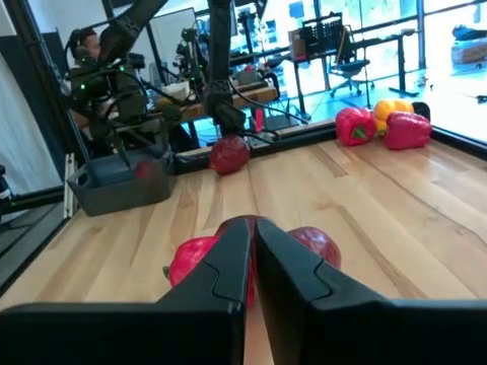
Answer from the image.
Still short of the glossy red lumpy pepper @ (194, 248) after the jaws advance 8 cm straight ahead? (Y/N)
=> Y
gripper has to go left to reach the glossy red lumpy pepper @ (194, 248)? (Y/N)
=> Y
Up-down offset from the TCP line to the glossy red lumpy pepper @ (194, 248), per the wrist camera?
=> It's 13.0 cm down.
